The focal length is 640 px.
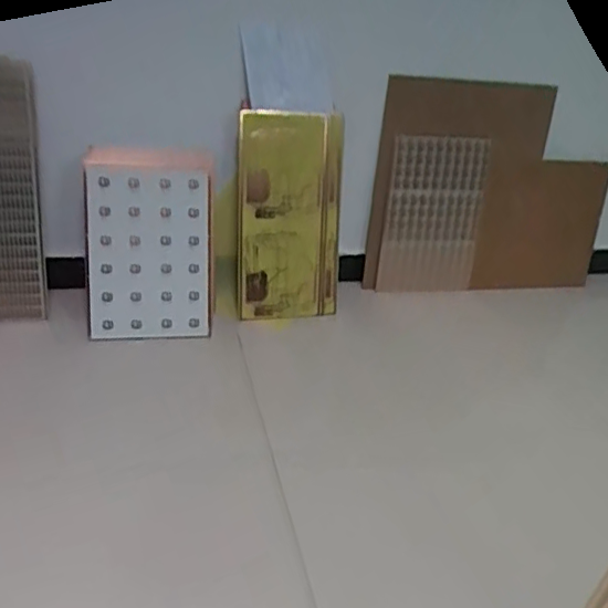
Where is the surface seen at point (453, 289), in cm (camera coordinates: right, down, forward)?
(44.5, -4.4, 189.7)

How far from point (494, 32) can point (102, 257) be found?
1.116 meters

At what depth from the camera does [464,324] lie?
1896mm

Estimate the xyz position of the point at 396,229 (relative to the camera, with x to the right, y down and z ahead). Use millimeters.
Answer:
(261, -211, 1803)

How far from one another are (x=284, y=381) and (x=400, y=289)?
0.433 metres

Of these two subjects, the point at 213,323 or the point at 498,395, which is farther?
the point at 498,395

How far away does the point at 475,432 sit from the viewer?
1770 millimetres

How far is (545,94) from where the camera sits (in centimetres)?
172.6

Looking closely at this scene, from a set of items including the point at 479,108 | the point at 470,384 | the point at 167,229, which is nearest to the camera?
the point at 167,229

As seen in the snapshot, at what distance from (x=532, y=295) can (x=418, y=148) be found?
1.907 ft

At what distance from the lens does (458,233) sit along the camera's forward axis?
1.834 meters

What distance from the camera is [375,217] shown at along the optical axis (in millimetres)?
1798

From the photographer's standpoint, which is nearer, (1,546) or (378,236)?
(1,546)

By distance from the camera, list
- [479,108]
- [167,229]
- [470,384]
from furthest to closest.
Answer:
[470,384] → [479,108] → [167,229]

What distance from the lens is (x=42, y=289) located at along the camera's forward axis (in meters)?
1.548

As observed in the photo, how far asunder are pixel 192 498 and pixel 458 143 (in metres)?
1.123

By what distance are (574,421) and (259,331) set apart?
0.907 meters

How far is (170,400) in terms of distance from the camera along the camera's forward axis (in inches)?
69.37

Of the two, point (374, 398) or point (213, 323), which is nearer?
point (213, 323)

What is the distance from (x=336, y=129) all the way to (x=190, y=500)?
972 millimetres

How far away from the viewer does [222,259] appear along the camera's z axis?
5.266 ft

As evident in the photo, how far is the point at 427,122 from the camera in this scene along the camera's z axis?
170.7 cm

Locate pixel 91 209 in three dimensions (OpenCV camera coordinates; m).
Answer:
(-0.486, -0.216, 1.456)
